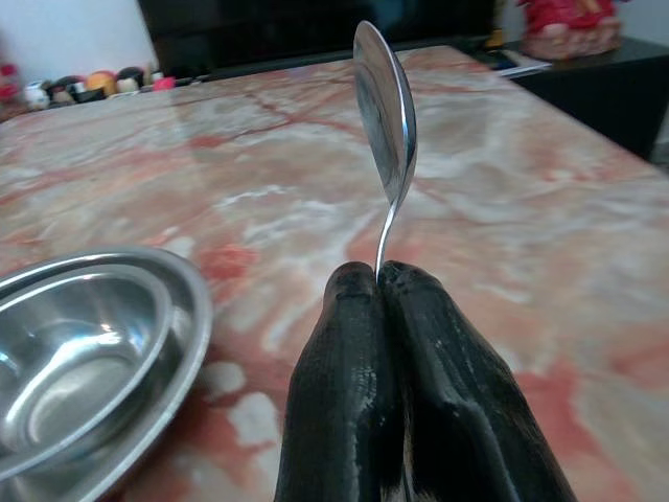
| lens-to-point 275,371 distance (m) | 0.22 |
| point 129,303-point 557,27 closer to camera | point 129,303 |
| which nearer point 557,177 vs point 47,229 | point 557,177 |
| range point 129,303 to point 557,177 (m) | 0.33 |
